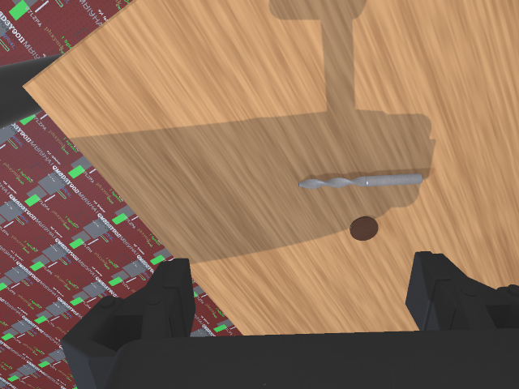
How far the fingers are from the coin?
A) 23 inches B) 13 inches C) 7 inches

C) 7 inches

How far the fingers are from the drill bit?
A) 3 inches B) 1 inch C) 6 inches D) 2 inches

C) 6 inches

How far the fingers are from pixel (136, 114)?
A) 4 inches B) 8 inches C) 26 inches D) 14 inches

B) 8 inches

